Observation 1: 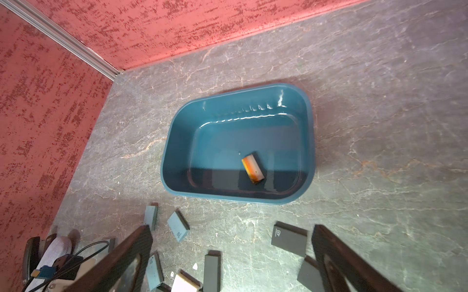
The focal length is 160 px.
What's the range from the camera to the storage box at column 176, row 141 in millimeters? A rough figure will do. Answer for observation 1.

317 mm

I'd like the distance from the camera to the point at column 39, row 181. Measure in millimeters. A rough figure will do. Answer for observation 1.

501 mm

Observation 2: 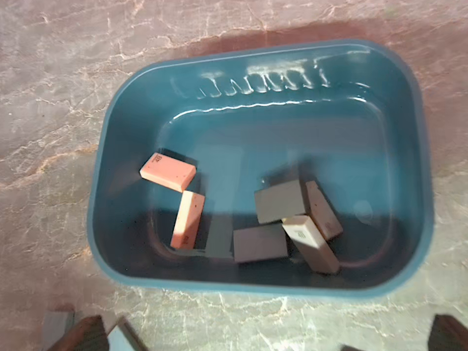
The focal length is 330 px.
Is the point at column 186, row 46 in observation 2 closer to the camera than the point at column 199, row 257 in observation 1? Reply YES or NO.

NO

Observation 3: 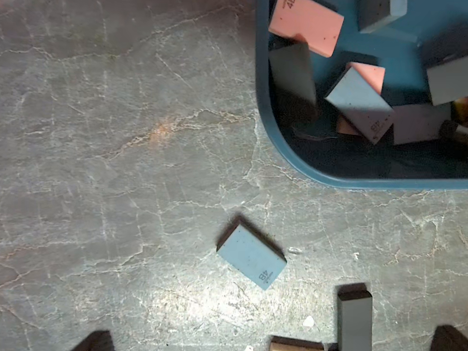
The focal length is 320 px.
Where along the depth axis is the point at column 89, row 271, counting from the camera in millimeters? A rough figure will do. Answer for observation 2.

337 mm

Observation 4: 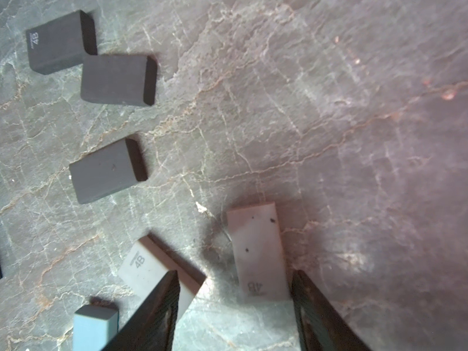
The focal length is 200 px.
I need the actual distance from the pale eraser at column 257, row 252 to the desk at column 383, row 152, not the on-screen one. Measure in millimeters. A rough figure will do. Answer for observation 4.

76 mm

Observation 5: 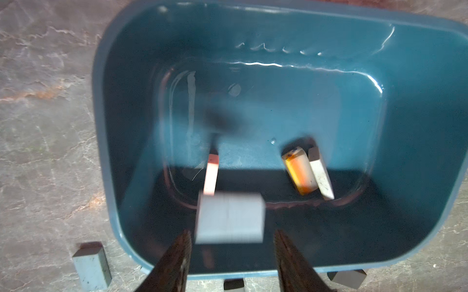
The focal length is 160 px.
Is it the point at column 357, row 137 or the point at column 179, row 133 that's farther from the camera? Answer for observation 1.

the point at column 179, row 133

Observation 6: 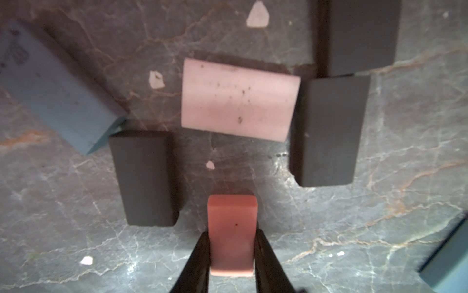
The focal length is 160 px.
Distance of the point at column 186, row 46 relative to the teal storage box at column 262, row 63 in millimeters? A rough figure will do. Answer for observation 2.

132 mm

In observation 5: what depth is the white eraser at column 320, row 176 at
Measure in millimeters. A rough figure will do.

154 mm

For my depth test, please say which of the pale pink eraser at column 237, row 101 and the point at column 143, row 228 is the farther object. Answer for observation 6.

the point at column 143, row 228

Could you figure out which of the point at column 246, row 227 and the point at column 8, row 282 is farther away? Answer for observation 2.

the point at column 8, row 282

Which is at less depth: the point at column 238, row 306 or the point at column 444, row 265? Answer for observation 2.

the point at column 444, row 265

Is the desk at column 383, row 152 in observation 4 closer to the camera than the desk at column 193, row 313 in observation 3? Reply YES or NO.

YES

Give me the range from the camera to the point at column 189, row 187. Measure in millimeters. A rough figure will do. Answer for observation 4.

116 mm

